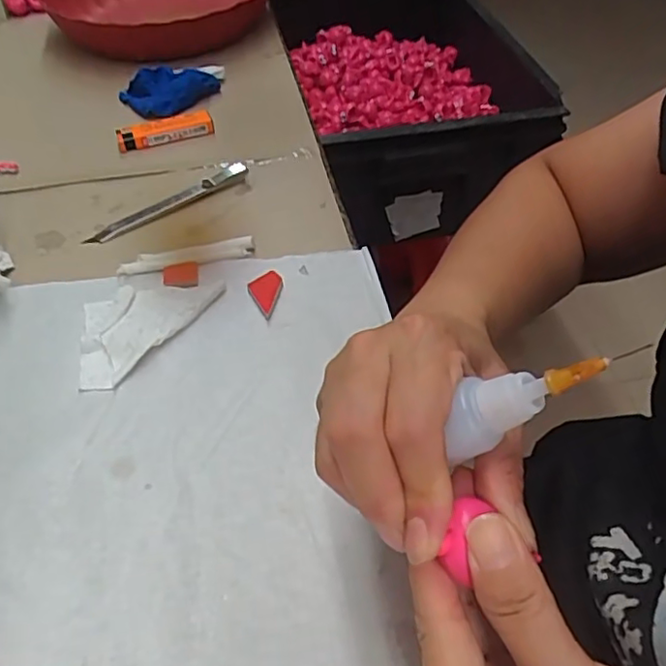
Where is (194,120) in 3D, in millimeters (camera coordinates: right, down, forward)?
(-118, -180, 524)

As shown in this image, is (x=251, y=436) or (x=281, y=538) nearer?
(x=281, y=538)

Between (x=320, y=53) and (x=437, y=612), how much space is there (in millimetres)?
823

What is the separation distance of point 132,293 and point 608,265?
0.299 meters

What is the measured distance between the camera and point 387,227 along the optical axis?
0.779 metres

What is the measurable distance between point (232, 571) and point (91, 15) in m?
0.654

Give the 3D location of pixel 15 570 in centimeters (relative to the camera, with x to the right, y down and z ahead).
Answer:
(-14.5, 10.9, 28.3)

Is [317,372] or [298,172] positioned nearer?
[317,372]

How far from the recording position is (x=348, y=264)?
416mm

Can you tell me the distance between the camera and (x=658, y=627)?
0.227 m

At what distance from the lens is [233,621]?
26.5 cm

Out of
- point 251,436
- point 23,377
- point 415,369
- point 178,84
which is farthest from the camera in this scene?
point 178,84

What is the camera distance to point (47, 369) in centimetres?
35.8

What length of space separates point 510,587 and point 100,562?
0.637ft

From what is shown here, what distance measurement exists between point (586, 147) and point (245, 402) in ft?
0.819

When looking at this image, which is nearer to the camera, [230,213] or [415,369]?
[415,369]

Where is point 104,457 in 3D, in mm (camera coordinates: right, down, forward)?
(-119, 64, 320)

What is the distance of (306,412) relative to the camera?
32.8 cm

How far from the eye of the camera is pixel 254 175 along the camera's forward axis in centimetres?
48.4

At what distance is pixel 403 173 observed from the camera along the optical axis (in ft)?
2.329

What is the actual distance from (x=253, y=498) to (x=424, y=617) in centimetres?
13.2

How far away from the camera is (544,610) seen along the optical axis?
0.170 meters

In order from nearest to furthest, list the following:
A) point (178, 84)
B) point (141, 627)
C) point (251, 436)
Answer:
point (141, 627) → point (251, 436) → point (178, 84)
